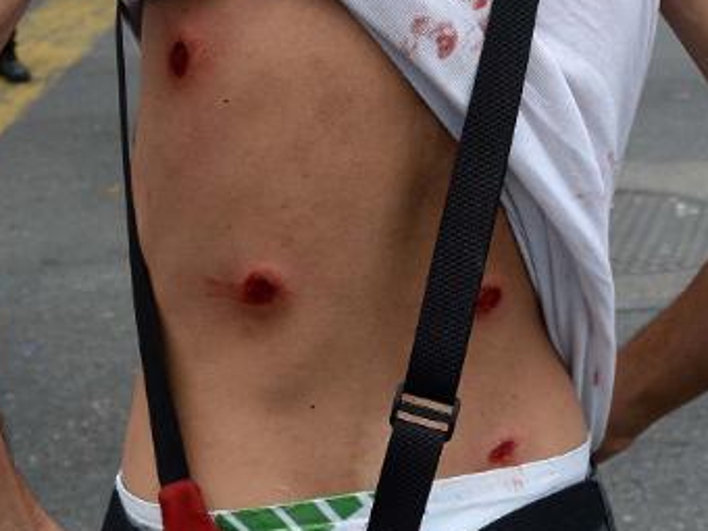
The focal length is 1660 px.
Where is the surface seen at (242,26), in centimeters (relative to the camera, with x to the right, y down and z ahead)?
(-9, -19, 131)

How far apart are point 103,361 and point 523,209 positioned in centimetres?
316

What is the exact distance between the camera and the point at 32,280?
198 inches

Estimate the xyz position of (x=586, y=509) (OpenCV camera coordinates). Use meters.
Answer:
(0.21, 0.22, 1.53)

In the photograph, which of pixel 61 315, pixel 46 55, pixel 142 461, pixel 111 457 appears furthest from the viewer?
pixel 46 55

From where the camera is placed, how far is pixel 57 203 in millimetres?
5737

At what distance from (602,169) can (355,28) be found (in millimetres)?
256

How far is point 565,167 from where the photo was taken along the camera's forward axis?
1.36m

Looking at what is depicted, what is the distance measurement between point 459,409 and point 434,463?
127 mm

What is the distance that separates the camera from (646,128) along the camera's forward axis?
6442mm

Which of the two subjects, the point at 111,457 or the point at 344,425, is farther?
the point at 111,457

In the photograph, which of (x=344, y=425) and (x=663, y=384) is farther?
(x=663, y=384)

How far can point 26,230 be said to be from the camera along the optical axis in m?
5.48

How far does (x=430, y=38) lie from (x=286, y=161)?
16cm

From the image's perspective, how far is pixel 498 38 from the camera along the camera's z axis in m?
1.27

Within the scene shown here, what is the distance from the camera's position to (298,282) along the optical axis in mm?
1387

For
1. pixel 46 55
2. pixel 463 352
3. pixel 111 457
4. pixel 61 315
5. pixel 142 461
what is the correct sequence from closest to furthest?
pixel 463 352, pixel 142 461, pixel 111 457, pixel 61 315, pixel 46 55

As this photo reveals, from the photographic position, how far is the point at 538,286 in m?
1.46

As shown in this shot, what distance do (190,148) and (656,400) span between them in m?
0.58

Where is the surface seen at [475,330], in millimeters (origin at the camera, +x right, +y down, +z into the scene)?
(107, 56, 1465)

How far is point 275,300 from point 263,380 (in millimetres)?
72

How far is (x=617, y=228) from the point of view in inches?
209

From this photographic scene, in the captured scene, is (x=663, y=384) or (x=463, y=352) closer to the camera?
(x=463, y=352)
